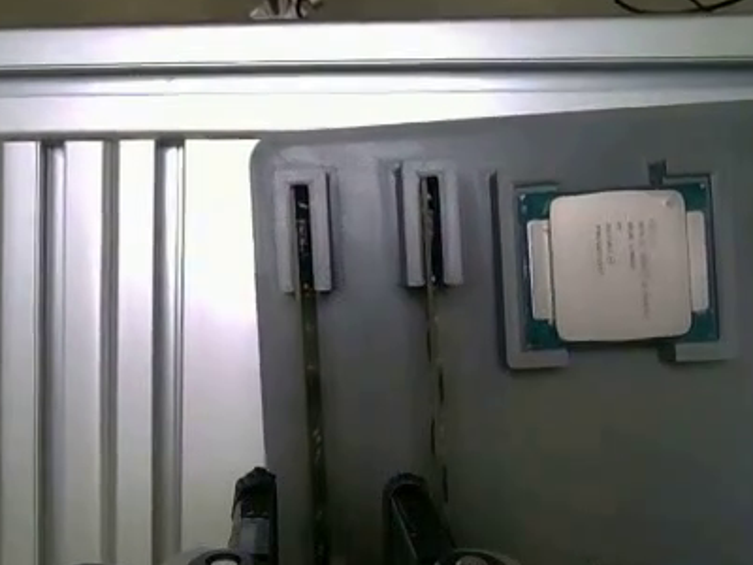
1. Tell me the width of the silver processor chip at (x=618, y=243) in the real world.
About 3.8 cm, judging by the image.
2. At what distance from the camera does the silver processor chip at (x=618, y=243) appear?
I'd estimate 20.7 cm.
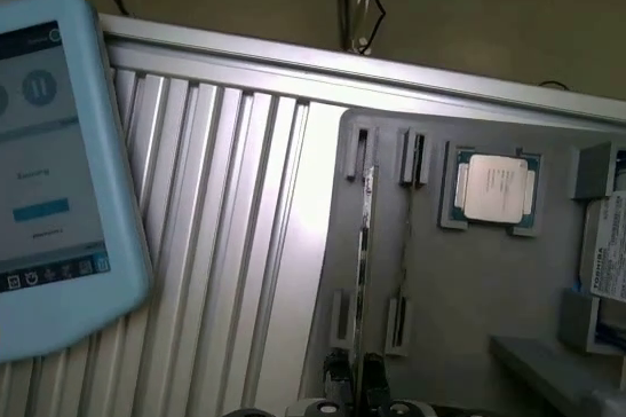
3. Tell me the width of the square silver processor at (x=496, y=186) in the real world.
About 4.9 cm, judging by the image.
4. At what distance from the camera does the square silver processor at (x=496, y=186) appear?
I'd estimate 28.6 cm.
